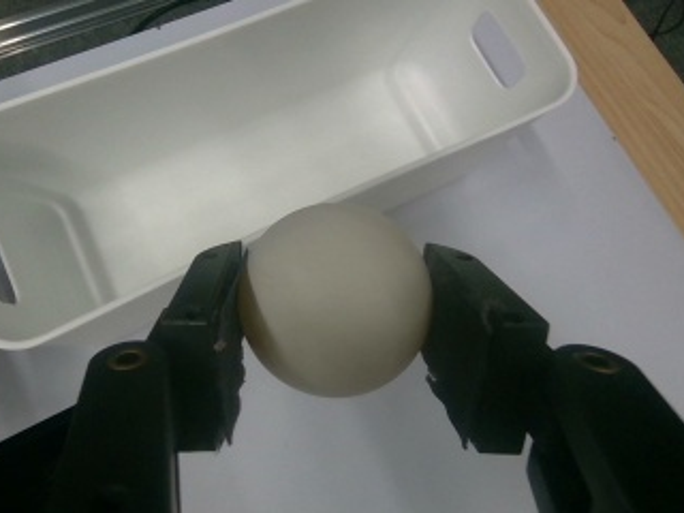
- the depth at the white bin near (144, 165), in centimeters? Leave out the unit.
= 28
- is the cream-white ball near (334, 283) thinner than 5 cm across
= yep
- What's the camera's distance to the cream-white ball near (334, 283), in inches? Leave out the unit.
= 4
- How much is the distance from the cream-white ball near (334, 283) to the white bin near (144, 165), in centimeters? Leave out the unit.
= 22
